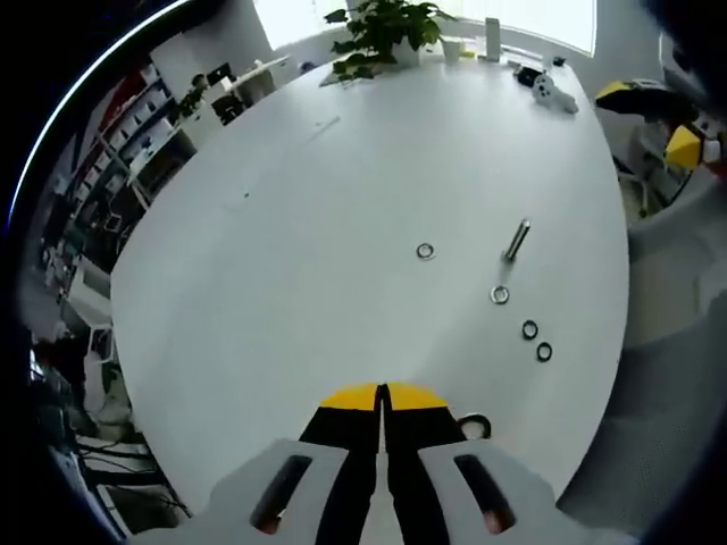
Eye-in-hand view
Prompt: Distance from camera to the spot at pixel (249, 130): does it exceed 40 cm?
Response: Yes

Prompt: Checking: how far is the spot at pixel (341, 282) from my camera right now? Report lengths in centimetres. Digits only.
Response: 25.4

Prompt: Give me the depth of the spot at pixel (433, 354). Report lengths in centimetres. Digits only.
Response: 20.4

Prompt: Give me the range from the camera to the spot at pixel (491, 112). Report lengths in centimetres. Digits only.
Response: 36.5

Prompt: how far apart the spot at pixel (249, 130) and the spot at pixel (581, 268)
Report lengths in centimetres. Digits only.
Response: 83.6

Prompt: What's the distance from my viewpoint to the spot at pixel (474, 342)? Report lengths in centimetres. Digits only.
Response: 20.2

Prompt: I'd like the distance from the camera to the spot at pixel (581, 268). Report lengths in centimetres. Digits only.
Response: 20.5

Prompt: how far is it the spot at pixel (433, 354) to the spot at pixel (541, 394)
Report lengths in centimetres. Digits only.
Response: 11.5

